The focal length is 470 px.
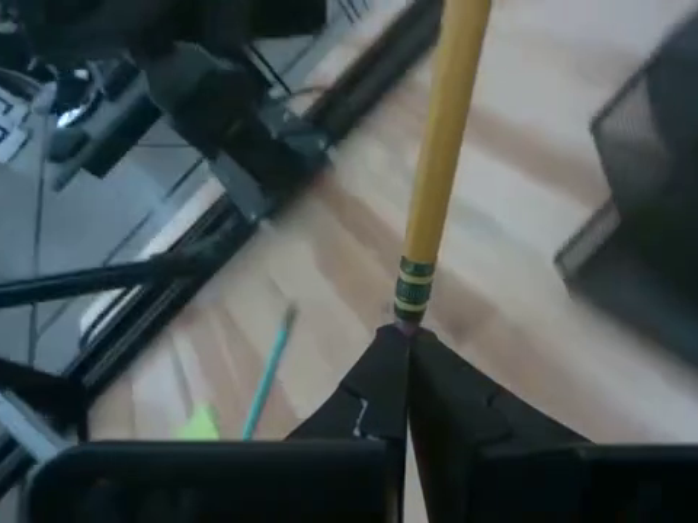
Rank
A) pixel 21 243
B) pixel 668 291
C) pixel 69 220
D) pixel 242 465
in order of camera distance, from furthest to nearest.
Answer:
pixel 21 243
pixel 69 220
pixel 668 291
pixel 242 465

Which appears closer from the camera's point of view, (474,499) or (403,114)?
(474,499)

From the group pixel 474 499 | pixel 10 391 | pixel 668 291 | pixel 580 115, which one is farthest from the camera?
pixel 10 391

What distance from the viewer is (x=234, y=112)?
47.7cm

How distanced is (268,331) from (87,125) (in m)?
0.74

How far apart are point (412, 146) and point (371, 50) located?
18.3cm

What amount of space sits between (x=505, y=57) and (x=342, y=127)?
18.6cm

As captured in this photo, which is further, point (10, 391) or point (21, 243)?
point (21, 243)

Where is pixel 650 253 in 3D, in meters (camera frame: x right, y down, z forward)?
(0.181, -0.005, 0.276)

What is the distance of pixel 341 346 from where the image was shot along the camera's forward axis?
0.39m

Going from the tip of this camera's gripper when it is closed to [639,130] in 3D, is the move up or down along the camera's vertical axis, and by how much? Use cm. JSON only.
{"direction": "up", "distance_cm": 8.5}

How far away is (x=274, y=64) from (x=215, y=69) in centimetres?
269.9

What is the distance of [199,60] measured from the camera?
0.44m

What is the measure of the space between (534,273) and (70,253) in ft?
11.62

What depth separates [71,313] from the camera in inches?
108.76

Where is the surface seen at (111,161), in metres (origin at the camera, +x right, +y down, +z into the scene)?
(-0.460, -0.193, 0.920)

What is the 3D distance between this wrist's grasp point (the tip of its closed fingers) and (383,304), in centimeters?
27.9

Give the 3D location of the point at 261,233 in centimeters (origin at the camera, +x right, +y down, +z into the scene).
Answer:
(-9.9, -3.2, 53.7)

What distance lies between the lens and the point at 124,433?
1.624 ft

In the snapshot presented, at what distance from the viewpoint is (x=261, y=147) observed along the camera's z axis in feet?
1.66

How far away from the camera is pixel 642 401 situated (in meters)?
0.25

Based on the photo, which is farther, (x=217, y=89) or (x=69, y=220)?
(x=69, y=220)

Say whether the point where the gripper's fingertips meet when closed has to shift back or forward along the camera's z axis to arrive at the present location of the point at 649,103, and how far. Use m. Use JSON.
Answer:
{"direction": "forward", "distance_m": 0.133}

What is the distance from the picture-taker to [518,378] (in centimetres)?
29.5

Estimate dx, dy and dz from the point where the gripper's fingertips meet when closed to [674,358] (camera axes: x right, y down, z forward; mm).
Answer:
(165, 34, 143)

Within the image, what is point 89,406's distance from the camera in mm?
558

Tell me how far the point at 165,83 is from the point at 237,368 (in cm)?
27.3
